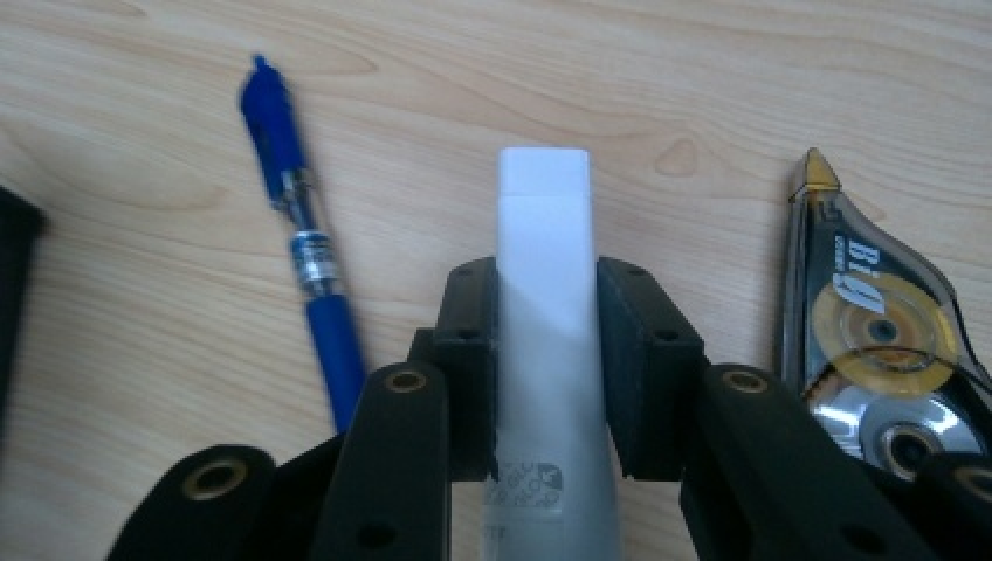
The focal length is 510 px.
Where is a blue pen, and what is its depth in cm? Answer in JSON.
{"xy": [267, 108], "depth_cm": 15.8}
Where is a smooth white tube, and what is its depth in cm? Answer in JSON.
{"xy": [553, 520], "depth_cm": 8.0}
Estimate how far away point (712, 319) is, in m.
0.134
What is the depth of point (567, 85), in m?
0.166
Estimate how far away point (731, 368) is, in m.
0.073
